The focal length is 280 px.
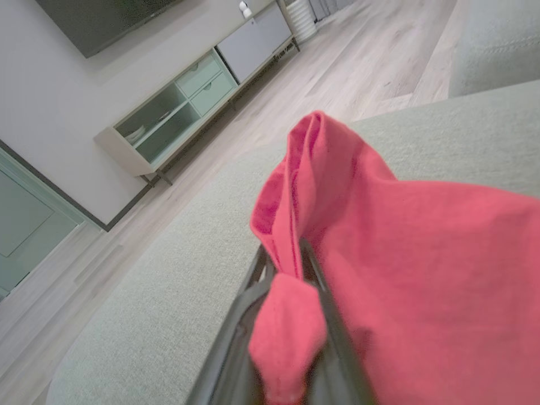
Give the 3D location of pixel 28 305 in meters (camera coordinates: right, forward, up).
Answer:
(-1.721, 1.937, -0.730)

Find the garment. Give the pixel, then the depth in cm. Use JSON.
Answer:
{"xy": [427, 270], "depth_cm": 10.5}

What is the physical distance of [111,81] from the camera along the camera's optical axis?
2041 mm

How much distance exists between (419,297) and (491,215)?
0.140 ft

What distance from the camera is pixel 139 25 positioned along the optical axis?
208.0cm

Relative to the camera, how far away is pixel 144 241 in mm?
1559

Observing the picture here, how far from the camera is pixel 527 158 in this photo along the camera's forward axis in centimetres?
16.0

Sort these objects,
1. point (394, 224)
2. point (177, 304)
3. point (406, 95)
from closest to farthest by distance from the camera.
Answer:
point (394, 224) < point (177, 304) < point (406, 95)

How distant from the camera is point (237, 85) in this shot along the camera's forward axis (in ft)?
7.619

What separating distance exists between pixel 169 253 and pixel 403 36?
1.821 m

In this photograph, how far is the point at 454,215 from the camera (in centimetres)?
10.7

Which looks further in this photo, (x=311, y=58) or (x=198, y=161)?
(x=311, y=58)

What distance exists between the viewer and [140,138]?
187.0 centimetres

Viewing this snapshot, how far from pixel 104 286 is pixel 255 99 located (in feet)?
5.895

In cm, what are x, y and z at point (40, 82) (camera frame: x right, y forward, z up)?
(-141.9, 177.7, 73.9)

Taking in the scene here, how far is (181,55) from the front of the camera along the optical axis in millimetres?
2384

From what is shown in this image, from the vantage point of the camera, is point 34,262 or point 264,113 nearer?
point 264,113

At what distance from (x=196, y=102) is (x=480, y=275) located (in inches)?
86.90
